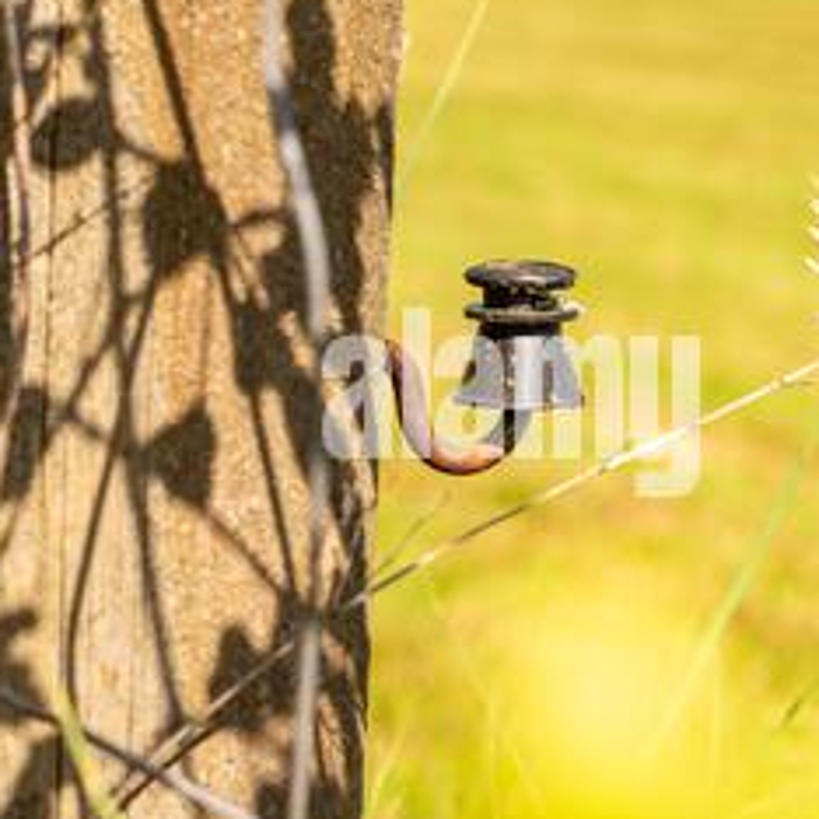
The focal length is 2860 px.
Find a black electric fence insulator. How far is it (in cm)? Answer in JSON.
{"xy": [523, 341], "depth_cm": 83.9}
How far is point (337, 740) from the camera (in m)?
0.846
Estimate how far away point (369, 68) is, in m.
0.812
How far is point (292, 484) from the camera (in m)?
0.819
